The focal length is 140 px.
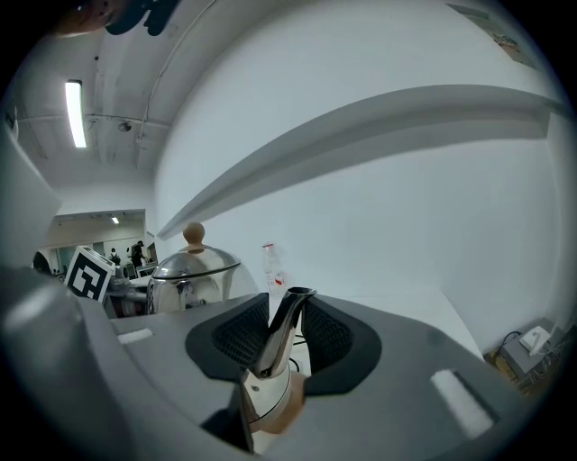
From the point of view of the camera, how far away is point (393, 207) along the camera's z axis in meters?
0.417

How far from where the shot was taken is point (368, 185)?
45.4 cm

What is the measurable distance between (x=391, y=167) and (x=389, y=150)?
0.066 meters

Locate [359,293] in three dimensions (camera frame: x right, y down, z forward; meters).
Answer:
(0.297, 0.276, 0.510)

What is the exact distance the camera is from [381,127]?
0.388 metres

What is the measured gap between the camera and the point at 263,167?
681 millimetres

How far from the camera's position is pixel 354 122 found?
0.399 metres

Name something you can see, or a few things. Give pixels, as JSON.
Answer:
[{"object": "thin steel spout", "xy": [280, 329]}]

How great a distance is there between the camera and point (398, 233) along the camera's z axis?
417mm

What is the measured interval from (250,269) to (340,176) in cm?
73.7

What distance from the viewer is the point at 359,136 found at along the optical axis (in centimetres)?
43.8

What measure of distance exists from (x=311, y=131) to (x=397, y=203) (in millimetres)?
409

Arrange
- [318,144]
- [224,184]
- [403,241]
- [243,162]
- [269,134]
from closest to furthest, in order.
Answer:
[403,241] < [269,134] < [318,144] < [243,162] < [224,184]

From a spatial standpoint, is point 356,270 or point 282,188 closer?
point 356,270

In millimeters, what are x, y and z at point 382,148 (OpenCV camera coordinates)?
(346, -297, 404)

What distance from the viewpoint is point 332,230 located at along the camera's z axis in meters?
0.547

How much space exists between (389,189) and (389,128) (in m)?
0.242

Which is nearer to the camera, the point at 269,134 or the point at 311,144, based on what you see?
the point at 269,134
